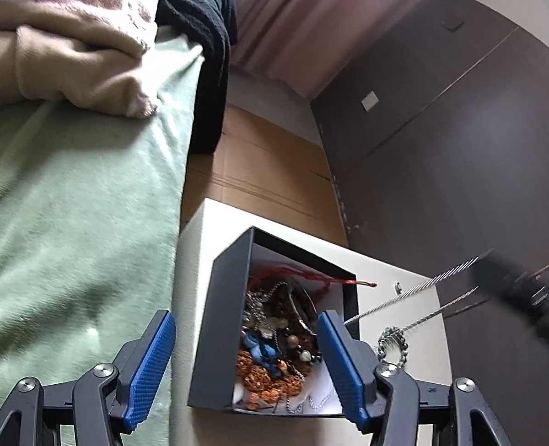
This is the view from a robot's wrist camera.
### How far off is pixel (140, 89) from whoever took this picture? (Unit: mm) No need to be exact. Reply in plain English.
The depth is 225 millimetres.

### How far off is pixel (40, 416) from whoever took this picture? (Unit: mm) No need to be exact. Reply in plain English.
The depth is 41 millimetres.

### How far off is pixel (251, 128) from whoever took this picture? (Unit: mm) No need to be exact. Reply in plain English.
The depth is 1168 millimetres.

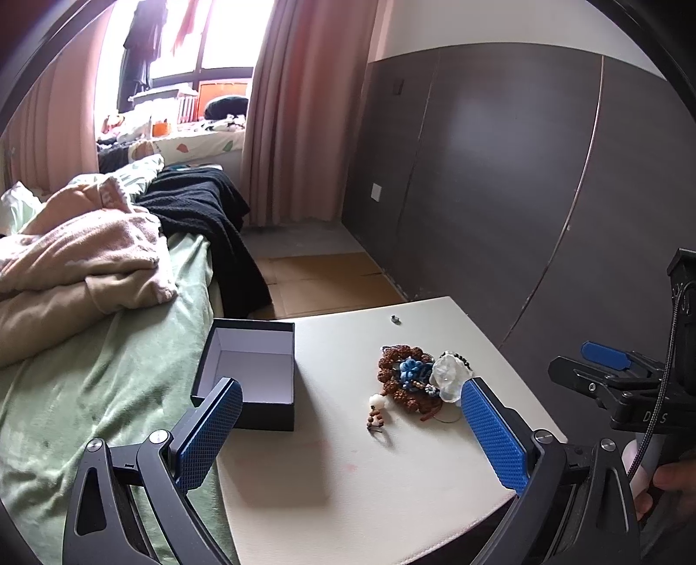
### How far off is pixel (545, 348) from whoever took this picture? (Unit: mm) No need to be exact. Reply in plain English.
The depth is 608 millimetres.

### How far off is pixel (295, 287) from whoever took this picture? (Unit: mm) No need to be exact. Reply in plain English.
The depth is 1214 millimetres.

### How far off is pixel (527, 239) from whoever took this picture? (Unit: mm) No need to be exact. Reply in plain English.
The depth is 634 millimetres.

